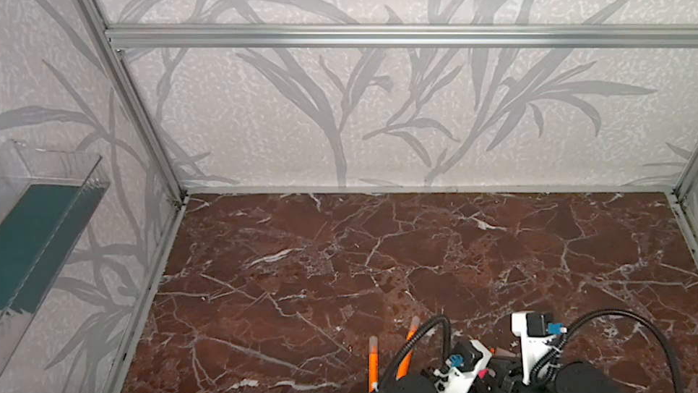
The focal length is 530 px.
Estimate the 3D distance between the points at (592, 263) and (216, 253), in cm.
79.1
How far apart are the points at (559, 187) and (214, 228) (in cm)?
80.6
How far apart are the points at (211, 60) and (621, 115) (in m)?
0.845
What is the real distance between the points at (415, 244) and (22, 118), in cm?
72.0
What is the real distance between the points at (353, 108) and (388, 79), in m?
0.102
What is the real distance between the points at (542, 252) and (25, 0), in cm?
99.9
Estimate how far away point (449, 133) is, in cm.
117.3
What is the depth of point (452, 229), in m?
1.172
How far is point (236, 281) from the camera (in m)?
1.081
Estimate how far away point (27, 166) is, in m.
0.791
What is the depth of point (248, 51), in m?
1.008
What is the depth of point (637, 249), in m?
1.134
